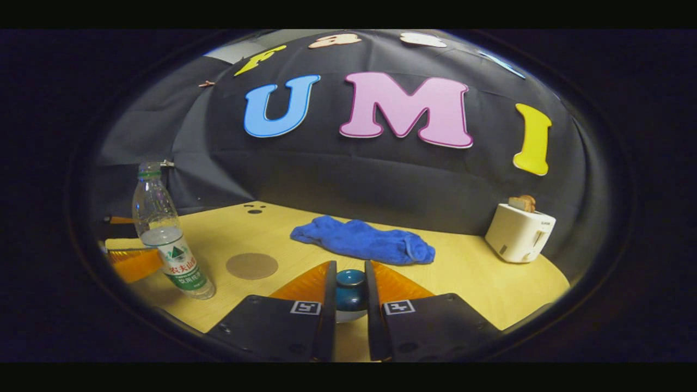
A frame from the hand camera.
Q1. Give the 3D distance separating the round brown coaster at (251, 265) and the blue towel at (362, 239). (Unit: inches) Leave out the unit.
A1. 9.9

Q2. Is distance camera to the round brown coaster at (251, 265) smaller than 4.9 inches? Write 1 for yes and 0 for no.
A2. 0

Q3. please estimate depth for the blue towel at (362, 239)
(Unit: inches) Leave out the unit.
A3. 14.9

